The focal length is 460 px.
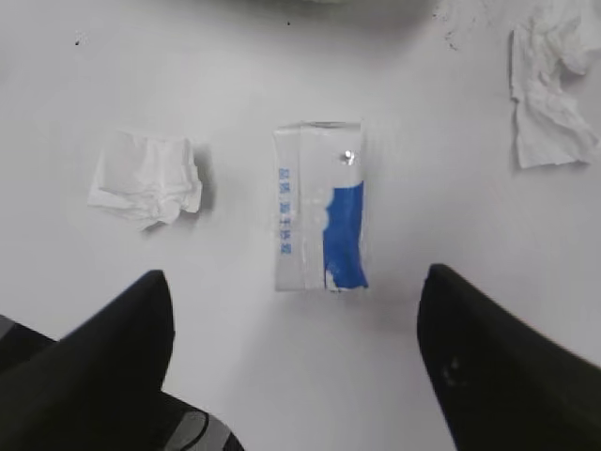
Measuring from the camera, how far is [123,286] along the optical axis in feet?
0.907

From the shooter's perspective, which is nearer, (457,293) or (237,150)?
(457,293)

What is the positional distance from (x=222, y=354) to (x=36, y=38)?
0.212m

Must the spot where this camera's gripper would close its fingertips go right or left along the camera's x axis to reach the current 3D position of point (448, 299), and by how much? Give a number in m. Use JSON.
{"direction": "right", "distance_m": 0.033}

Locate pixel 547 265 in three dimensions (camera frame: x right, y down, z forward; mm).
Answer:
(141, 33, 268)

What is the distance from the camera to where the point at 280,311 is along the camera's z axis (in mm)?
276

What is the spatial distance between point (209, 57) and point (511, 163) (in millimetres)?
180

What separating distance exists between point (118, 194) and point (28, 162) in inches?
2.75

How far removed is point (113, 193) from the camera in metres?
0.243

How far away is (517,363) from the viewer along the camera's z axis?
76mm

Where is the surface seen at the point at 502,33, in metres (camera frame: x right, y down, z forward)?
(0.109, -0.096, 0.254)

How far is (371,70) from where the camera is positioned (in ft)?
0.848

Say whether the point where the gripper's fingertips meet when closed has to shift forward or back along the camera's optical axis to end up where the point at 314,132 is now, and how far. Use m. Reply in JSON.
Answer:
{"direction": "forward", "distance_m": 0.042}

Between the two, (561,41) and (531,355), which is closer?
(531,355)

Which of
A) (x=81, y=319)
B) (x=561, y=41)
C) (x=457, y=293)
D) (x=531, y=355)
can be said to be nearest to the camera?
(x=531, y=355)

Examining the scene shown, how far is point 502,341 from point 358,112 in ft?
0.640

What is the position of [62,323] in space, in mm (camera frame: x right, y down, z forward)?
(-145, 69, 280)

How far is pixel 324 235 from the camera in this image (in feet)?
0.545

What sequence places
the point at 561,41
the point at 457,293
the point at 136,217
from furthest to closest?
the point at 136,217, the point at 561,41, the point at 457,293

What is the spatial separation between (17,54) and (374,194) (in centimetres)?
21.8

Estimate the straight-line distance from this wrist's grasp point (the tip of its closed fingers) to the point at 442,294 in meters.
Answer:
0.038

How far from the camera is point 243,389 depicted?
0.282 m

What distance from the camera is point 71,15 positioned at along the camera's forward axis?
26.0cm

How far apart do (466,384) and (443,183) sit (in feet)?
0.603

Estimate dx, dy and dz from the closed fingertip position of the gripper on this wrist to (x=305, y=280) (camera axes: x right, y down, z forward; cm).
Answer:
(0.2, 0.1, 4.9)

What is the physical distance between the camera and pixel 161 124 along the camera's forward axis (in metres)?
0.265

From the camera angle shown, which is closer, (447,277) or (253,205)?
(447,277)
